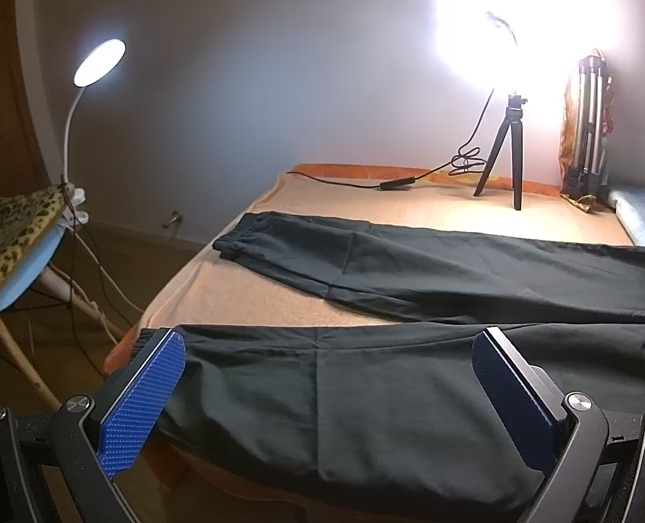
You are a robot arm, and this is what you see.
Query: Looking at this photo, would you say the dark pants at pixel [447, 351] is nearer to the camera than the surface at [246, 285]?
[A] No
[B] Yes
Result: [B]
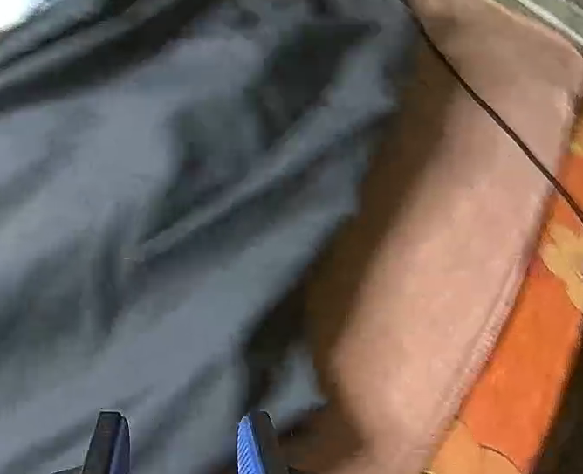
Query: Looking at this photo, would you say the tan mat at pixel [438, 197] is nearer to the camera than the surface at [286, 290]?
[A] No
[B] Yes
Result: [A]
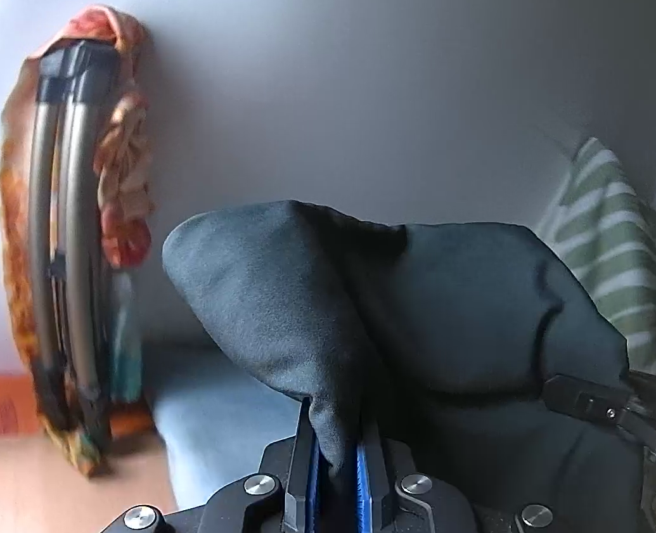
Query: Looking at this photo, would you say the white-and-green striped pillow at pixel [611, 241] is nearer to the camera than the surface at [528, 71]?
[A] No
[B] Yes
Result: [A]
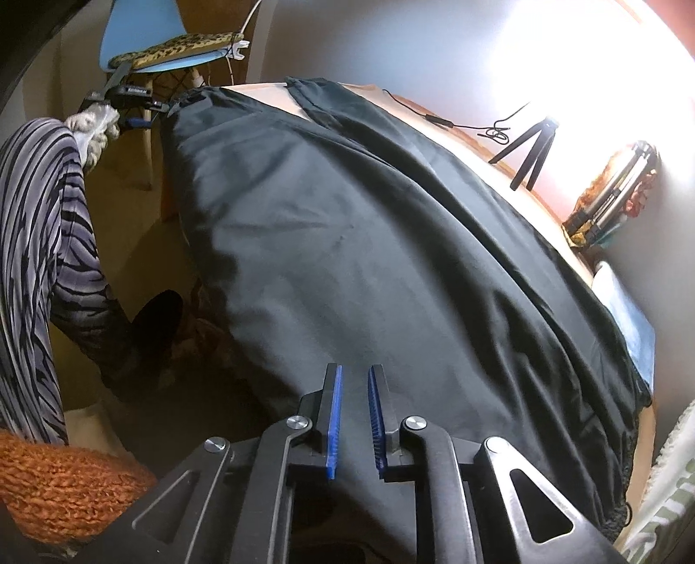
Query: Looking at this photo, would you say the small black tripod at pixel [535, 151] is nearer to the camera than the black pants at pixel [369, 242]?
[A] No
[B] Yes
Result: [A]
